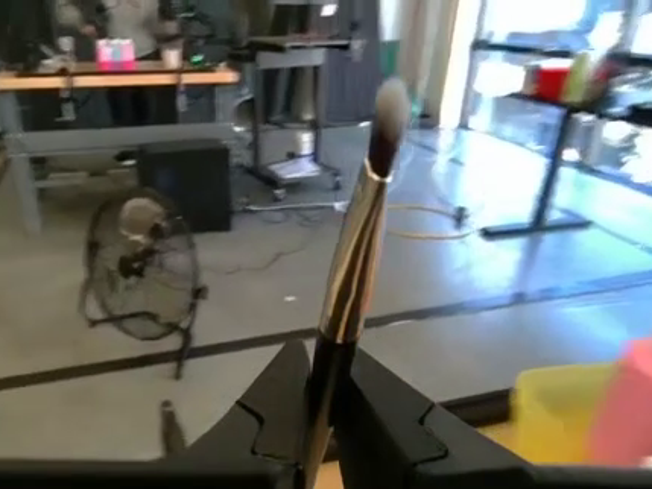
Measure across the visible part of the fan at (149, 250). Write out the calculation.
Physical size ≈ 52.8 cm
Edge pixels: (126, 332), (165, 198)
Apparent size = √((165 − 126)² + (332 − 198)²) = 140 px
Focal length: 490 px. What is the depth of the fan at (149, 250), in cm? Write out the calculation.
Distance = focal length × physical size / apparent size = 490 × 52.8 / 140 = 184.8 cm
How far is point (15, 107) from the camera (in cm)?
256.9
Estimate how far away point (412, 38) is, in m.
4.947
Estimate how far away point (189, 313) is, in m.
1.645
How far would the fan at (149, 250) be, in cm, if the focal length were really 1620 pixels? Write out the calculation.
Distance = focal length × physical size / apparent size = 1620 × 52.8 / 140 = 611.0 cm
